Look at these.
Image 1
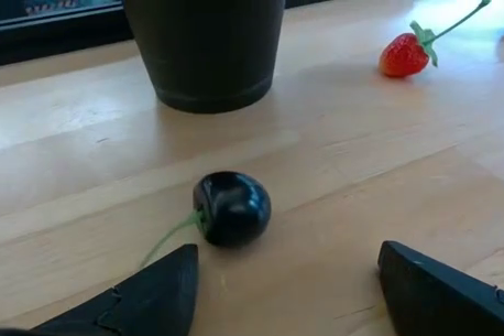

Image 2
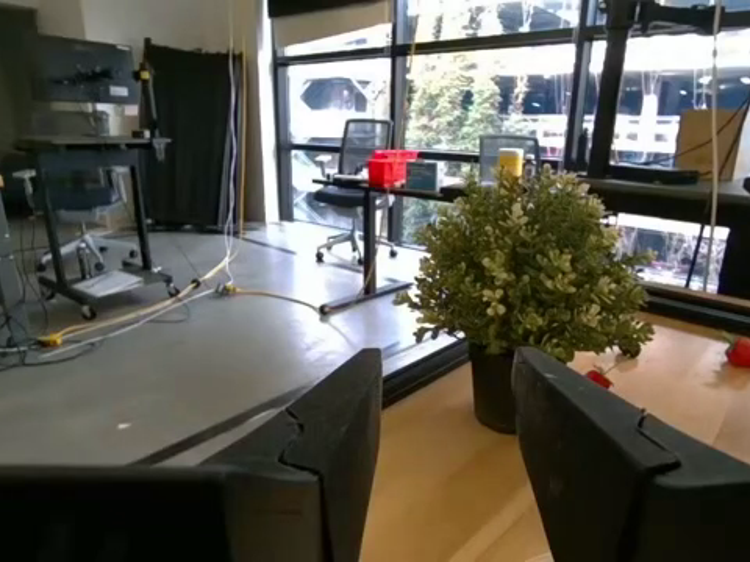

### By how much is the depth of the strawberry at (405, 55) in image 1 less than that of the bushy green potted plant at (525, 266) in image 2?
15.2 cm

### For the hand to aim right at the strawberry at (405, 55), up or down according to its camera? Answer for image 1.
Up

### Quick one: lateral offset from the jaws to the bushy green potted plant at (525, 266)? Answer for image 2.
Right by 7.4 cm

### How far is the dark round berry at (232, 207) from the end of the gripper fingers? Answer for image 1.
Approximately 2.3 cm

